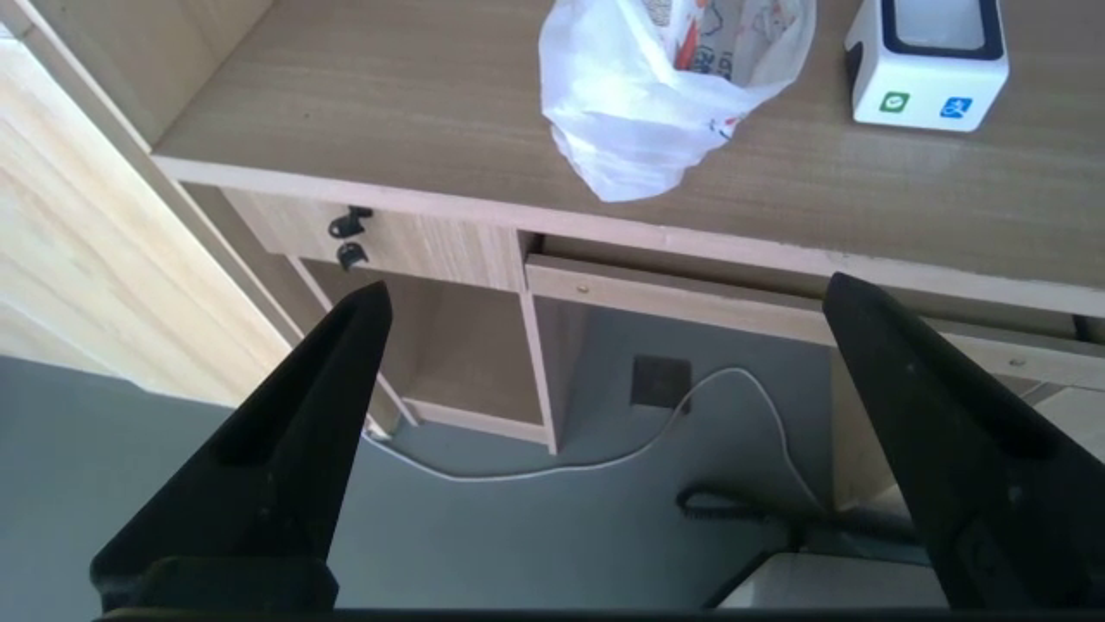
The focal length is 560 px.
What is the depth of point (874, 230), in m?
0.423
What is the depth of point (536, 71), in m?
0.529
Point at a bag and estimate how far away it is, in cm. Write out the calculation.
Pixel: (643, 114)
Opposite edges: (543, 101), (765, 101)
Span in pixels = 765 − 543 = 222 px
Real span ≈ 15.5 cm
Depth = focal length × real span ÷ span in pixels = 560 × 15.5 ÷ 222 = 39.1 cm
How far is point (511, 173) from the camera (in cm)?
46.0
